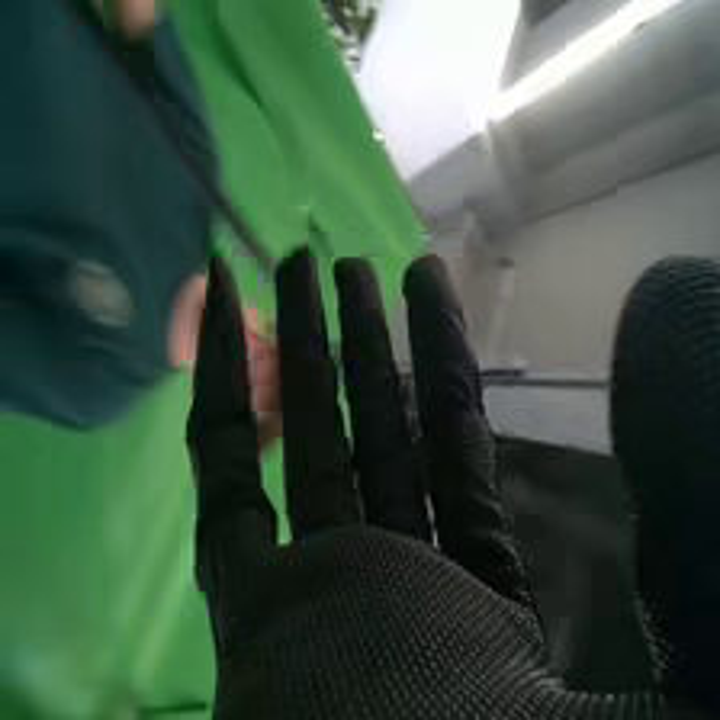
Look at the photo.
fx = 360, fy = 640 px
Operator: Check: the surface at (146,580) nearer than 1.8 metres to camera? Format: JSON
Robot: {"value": true}
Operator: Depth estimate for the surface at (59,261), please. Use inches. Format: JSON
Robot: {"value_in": 25.8}
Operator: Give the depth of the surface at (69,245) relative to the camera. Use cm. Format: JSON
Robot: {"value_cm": 65.9}
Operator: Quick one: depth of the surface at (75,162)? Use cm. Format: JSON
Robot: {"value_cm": 65.7}
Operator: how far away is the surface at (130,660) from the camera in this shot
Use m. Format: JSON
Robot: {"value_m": 1.186}
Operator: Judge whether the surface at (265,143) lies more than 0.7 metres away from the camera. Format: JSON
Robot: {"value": true}
